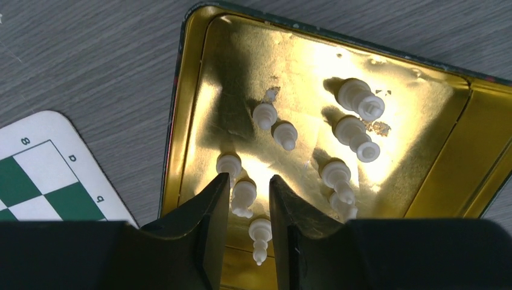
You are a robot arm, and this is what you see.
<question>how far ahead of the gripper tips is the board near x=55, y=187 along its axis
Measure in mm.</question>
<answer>27 mm.</answer>
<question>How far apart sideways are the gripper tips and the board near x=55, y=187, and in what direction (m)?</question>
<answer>0.154 m left.</answer>
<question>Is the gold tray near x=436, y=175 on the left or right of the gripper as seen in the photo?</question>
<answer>Right.</answer>
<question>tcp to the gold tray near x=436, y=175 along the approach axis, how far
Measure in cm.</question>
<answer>1.9 cm.</answer>
